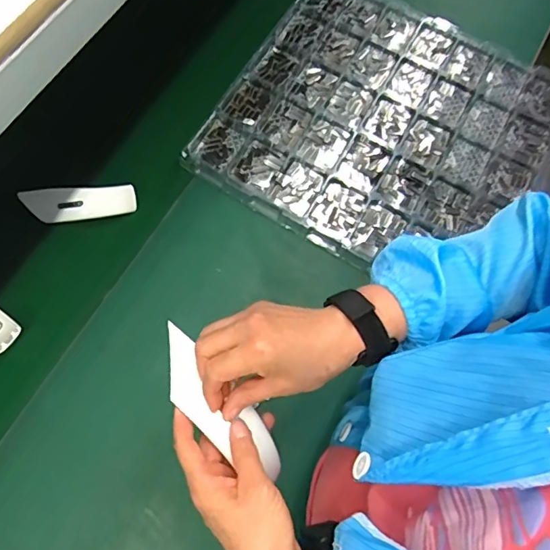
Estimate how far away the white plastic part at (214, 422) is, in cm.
42.2
